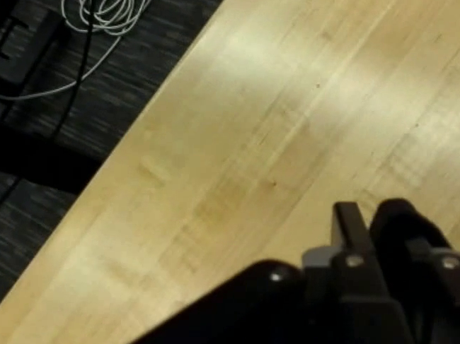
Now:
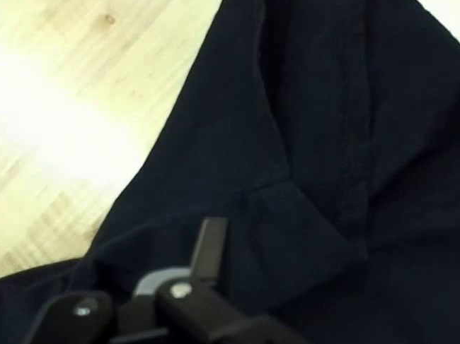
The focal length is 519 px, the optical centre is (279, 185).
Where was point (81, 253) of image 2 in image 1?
out of view
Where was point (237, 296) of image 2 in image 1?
on the gripper
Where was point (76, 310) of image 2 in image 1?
on the gripper
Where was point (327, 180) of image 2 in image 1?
out of view
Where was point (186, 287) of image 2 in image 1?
on the gripper
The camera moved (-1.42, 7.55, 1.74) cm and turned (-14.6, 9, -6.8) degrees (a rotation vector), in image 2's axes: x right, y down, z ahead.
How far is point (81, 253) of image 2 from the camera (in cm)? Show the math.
Same point in image 1: out of view, so can't triangulate
Depth by eye ≈ 29.5 cm
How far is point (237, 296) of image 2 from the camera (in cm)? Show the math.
Same point in image 1: it moves with the camera, so can't triangulate
Depth by eye ≈ 24.9 cm
